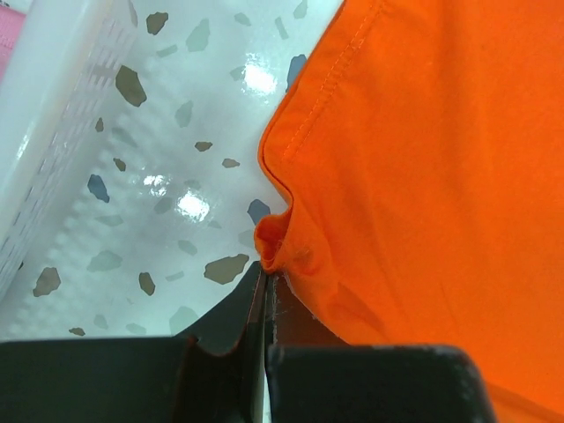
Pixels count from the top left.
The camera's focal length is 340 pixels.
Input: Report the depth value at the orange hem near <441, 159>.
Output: It's about 7.1 in away.
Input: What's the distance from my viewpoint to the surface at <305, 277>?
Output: The surface at <305, 277> sits about 6.9 in away.
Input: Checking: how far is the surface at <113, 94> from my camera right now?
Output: Around 6.8 in.
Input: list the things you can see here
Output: orange cloth, white plastic container, speckled surface, black gripper, bit of something pink
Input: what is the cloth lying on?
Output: the cloth is on a pale, shiny surface with grey and brown speckles.
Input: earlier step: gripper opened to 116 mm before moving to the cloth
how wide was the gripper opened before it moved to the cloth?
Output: 116 mm
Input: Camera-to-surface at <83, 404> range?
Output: Roughly 1.2 in from the viewpoint.
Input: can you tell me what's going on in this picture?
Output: a dark gripper is at the folded edge of a piece of bright fabric on a speckled surface, with a white plastic container off to the left.
